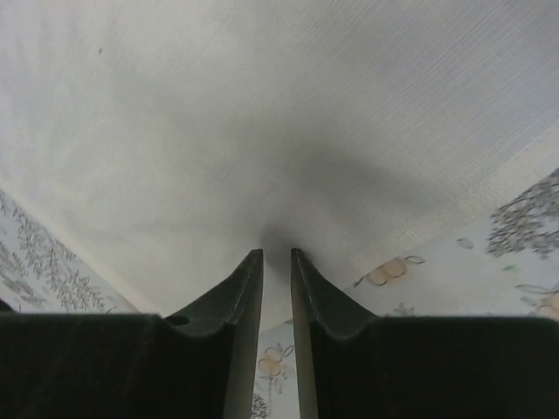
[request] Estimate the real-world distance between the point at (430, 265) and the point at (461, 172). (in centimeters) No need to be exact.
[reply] 4 centimeters.
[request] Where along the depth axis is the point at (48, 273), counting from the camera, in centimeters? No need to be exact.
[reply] 22 centimeters.
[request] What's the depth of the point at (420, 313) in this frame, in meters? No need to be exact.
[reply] 0.14 meters.
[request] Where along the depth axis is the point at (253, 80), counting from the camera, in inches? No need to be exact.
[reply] 5 inches.
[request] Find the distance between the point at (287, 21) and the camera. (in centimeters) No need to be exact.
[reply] 12 centimeters.
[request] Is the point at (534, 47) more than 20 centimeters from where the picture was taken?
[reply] No.
